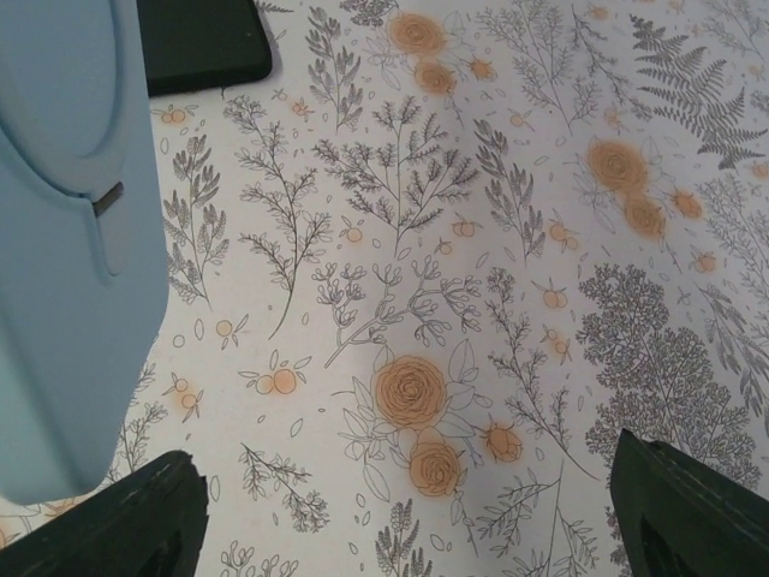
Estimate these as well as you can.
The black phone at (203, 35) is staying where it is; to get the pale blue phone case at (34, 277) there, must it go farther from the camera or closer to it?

Farther.

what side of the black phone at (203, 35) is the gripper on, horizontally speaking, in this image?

Right.

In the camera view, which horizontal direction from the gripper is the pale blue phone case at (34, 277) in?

Left.

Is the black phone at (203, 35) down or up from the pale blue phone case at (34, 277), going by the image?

Up.

